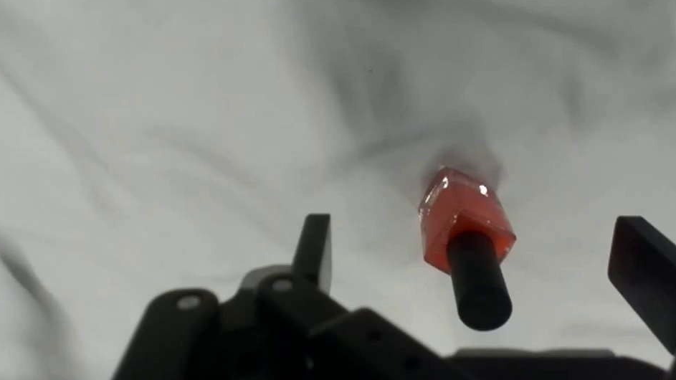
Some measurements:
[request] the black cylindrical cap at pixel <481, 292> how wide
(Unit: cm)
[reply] approximately 1.7 centimetres
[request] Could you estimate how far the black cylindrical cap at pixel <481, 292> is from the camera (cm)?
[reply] approximately 16.6 centimetres
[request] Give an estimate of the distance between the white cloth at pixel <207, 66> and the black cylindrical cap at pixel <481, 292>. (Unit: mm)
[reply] approximately 142 millimetres
